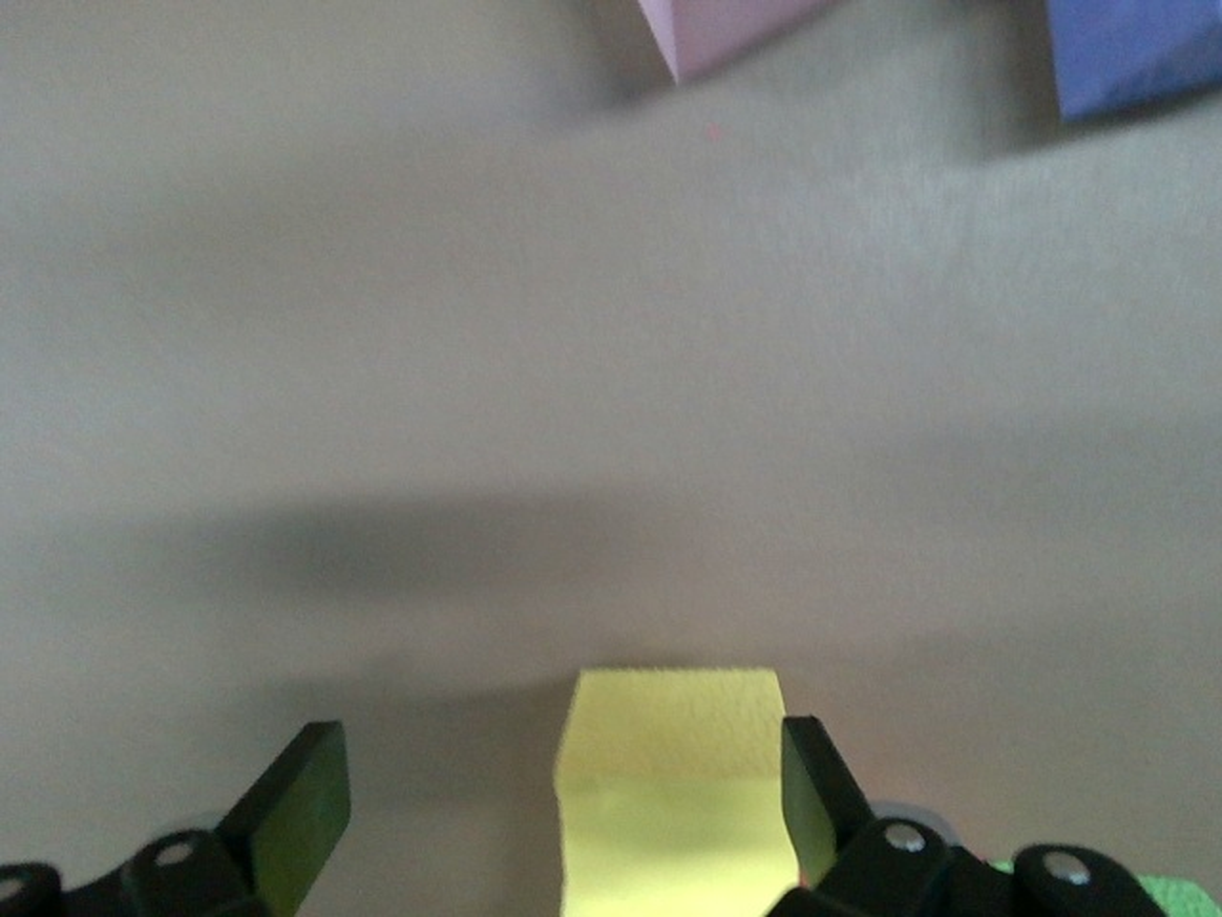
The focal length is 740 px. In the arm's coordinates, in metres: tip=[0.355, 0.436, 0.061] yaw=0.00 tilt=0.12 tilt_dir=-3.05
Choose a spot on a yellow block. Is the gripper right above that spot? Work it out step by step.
Yellow block: at (671, 793)
Where the gripper would land: (603, 628)
Gap right in the picture ≈ 0.023 m
Gap up in the picture ≈ -0.017 m
Picture right, in the arm's axes = (cos(yaw), sin(yaw)) = (cos(0.00), sin(0.00)) = (1.000, 0.000)
Picture up, in the arm's axes = (-sin(yaw), cos(yaw)) = (0.000, 1.000)
Move = gap right * picture right + gap up * picture up = 0.023 * (1.000, 0.000) + (-0.017) * (0.000, 1.000) = (0.023, -0.017) m
New position = tip + move = (0.355, 0.436) + (0.023, -0.017) = (0.378, 0.419) m
Length of the move = sqrt(0.023^2 + (-0.017)^2) = 0.029 m
Lined up (within 0.02 m)? 0.029 >= 0.02, so no
